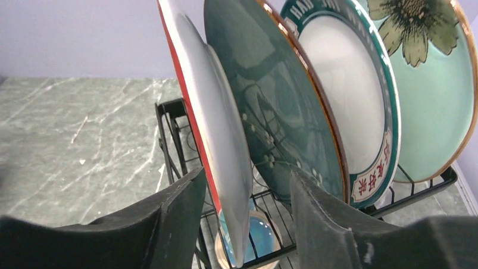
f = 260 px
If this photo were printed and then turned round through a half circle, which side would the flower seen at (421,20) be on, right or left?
left

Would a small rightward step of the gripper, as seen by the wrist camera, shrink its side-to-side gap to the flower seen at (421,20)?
yes

